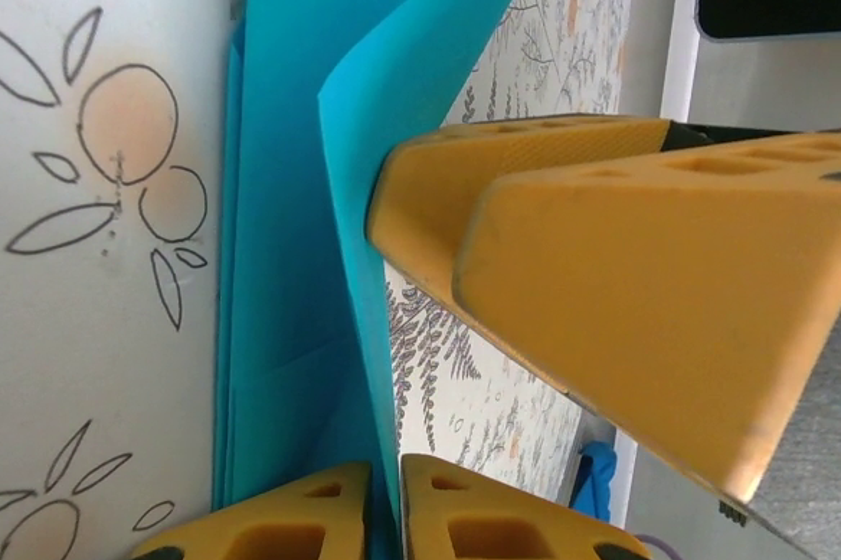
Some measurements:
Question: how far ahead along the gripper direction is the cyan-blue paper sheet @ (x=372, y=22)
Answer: 0.022 m.

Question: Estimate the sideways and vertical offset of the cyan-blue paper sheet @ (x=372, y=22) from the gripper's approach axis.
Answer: Left by 0.002 m; up by 0.069 m.

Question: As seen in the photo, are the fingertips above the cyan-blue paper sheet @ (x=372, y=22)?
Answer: No.

